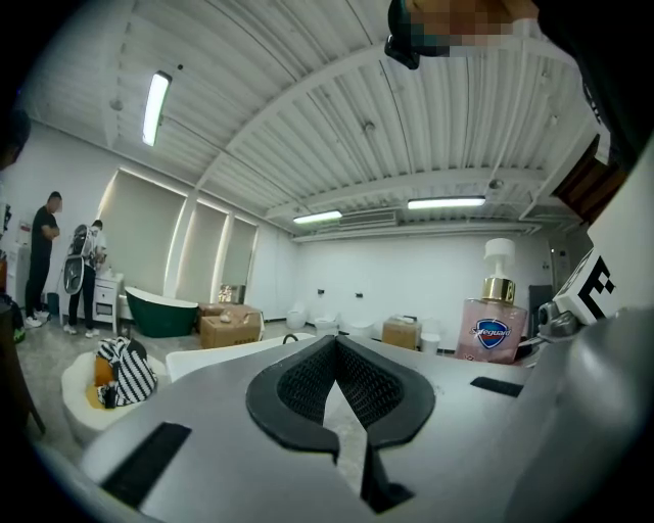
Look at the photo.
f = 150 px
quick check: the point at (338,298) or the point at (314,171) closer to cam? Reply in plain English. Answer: It's the point at (314,171).
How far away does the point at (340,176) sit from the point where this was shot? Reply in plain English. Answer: I'd say 7.2 ft.
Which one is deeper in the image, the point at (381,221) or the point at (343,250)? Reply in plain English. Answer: The point at (343,250) sits farther back.
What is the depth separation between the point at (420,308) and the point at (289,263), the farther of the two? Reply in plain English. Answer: About 5.3 ft.
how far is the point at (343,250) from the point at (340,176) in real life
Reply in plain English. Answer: 6.8 ft
